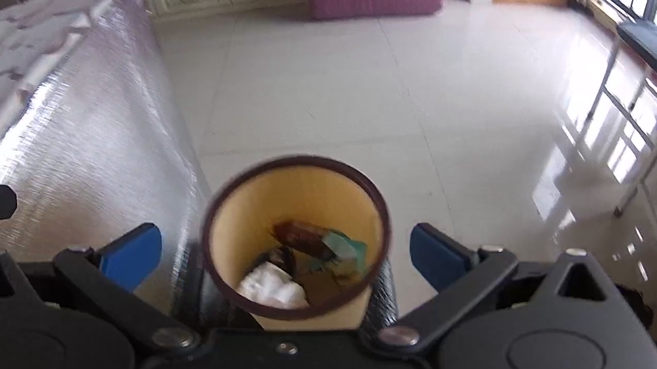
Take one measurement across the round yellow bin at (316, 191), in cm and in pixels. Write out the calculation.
Real size ≈ 24.2 cm
Opposite edges: (202, 243), (389, 243)
Size in pixels = 389 - 202 = 187 px
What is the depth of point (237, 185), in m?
0.559
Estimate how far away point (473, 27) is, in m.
1.845
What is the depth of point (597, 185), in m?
1.024
